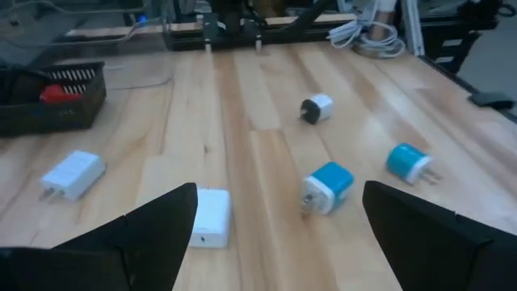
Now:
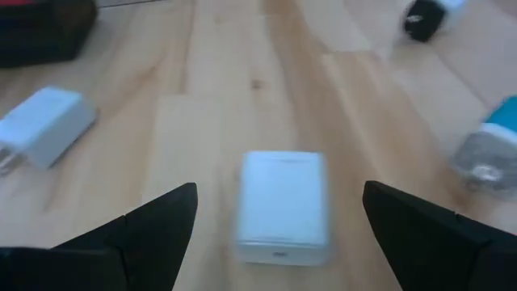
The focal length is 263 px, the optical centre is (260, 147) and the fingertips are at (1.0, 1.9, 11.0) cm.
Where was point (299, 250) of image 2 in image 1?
[211, 236]
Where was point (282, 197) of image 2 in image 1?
[207, 211]
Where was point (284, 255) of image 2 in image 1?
[205, 240]
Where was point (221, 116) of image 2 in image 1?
[184, 169]
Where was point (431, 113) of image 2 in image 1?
[303, 169]
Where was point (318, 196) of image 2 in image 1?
[224, 210]
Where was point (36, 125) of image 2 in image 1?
[73, 174]
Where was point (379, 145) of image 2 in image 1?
[270, 187]
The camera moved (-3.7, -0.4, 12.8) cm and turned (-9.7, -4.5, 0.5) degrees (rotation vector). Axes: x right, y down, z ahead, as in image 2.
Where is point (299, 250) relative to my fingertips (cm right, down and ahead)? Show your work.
In image 1: (211, 236)
Lens distortion: small
Without the rotation = (211, 236) rotated by (9.7, 4.5, -0.5) degrees = (234, 188)
Parallax in x = 234 - 299 = -65 px
Pixels from centre = 234 - 260 = -26 px
Depth = (focal length * move right - pixels from centre * move ahead) / parallax = (263 * (-3.7) - (-26) * 12.8) / (-65) = (-973.1 - (-332.8)) / (-65) = -640.3 / (-65) = 9.9 cm
Right of the camera = (x - centre x) * depth / focal length = (299 - 260) * 9.9 / 263 = 1.5 cm
Down from the camera = (y - centre y) * depth / focal length = (250 - 147) * 9.9 / 263 = 3.9 cm
From the fingertips = (right, down, depth) - fingertips = (1.5, 3.9, 9.9) - (1.0, 1.9, 11.0) = (0.5, 2.0, -1.1) cm
Between the fingers? maybe
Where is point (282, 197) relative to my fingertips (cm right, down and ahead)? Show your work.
In image 1: (207, 211)
Lens distortion: small
Without the rotation = (207, 211) rotated by (9.7, 4.5, -0.5) degrees = (230, 165)
Parallax in x = 230 - 282 = -52 px
Pixels from centre = 230 - 260 = -30 px
Depth = (focal length * move right - pixels from centre * move ahead) / parallax = (263 * (-3.7) - (-30) * 12.8) / (-52) = (-973.1 - (-384)) / (-52) = -589.1 / (-52) = 11.3 cm
Right of the camera = (x - centre x) * depth / focal length = (282 - 260) * 11.3 / 263 = 0.9 cm
Down from the camera = (y - centre y) * depth / focal length = (197 - 147) * 11.3 / 263 = 2.1 cm
From the fingertips = (right, down, depth) - fingertips = (0.9, 2.1, 11.3) - (1.0, 1.9, 11.0) = (-0.1, 0.2, 0.3) cm
Between the fingers? yes
